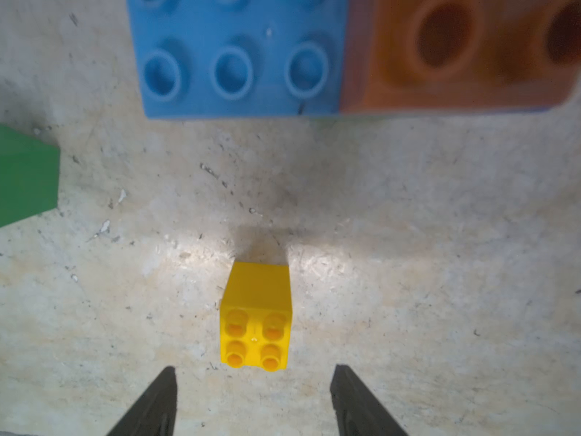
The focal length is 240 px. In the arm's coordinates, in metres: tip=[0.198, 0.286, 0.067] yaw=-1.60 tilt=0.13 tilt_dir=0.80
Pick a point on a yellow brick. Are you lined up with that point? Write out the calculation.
Yellow brick: at (256, 302)
Spot straight below the gripper: (263, 337)
Gap right in the image ≈ -0.003 m
Gap up in the image ≈ 0.013 m
Image right, in the arm's axes = (cos(yaw), sin(yaw)) = (cos(-1.60), sin(-1.60)) = (-0.029, -1.000)
Image up, in the arm's axes = (-sin(yaw), cos(yaw)) = (1.000, -0.029)
Move = gap right × image right + gap up × image up = -0.003 × (-0.029, -1.000) + 0.013 × (1.000, -0.029) = (0.013, 0.003) m
Goal = tip + move = (0.198, 0.286) + (0.013, 0.003) = (0.211, 0.289) m
Distance to move = √(0.013² + 0.003²) = 0.013 m
Lined up (within 0.02 m)? 0.013 < 0.02, so yes
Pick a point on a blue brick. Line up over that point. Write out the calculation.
Blue brick: at (230, 58)
Spot straight below the gripper: (263, 337)
Gap right in the image ≈ -0.006 m
Gap up in the image ≈ 0.096 m
Image right, in the arm's axes = (cos(yaw), sin(yaw)) = (cos(-1.60), sin(-1.60)) = (-0.029, -1.000)
Image up, in the arm's axes = (-sin(yaw), cos(yaw)) = (1.000, -0.029)
Move = gap right × image right + gap up × image up = -0.006 × (-0.029, -1.000) + 0.096 × (1.000, -0.029) = (0.096, 0.003) m
Goal = tip + move = (0.198, 0.286) + (0.096, 0.003) = (0.294, 0.289) m
Distance to move = √(0.096² + 0.003²) = 0.096 m
Lined up before the move (within 0.02 m)? 0.096 ≥ 0.02, so no
